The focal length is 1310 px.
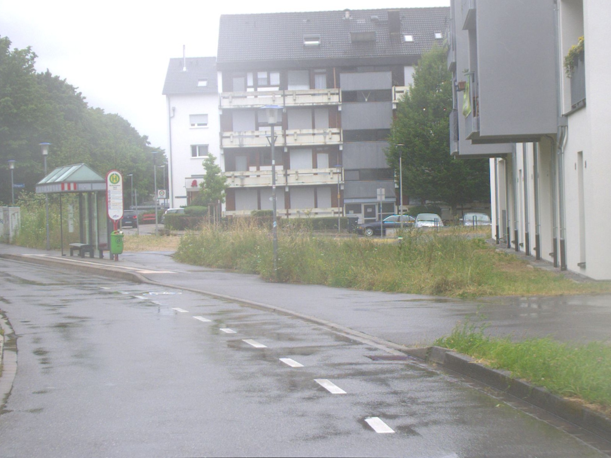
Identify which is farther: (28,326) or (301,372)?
(28,326)

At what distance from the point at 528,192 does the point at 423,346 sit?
28.1 metres

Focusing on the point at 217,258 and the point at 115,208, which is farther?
the point at 115,208

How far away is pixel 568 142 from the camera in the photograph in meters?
31.5

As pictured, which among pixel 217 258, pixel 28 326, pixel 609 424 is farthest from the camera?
pixel 217 258

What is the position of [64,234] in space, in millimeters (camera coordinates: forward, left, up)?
(52047, 9624, -224)

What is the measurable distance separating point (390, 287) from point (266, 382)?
47.8 ft

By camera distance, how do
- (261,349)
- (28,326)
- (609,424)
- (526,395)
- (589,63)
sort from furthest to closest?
(589,63) → (28,326) → (261,349) → (526,395) → (609,424)

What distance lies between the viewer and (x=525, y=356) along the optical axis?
451 inches

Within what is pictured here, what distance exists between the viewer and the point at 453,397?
10.9 m

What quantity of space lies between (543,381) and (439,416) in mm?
1061

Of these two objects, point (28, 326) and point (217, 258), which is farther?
point (217, 258)

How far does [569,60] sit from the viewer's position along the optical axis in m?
30.0

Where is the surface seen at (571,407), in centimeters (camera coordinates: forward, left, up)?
(957, -194, -129)

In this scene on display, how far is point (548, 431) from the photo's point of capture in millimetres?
10564

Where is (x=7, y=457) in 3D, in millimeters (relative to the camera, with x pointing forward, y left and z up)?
(8527, 1950, -1485)

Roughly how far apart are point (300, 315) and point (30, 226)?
135ft

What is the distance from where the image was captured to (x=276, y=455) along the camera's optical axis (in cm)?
829

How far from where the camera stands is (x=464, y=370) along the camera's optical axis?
1234 centimetres

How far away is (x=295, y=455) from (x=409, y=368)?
459 cm

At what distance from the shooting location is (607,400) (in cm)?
913

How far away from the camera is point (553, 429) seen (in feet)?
33.6

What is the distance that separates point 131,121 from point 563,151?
83.6 ft
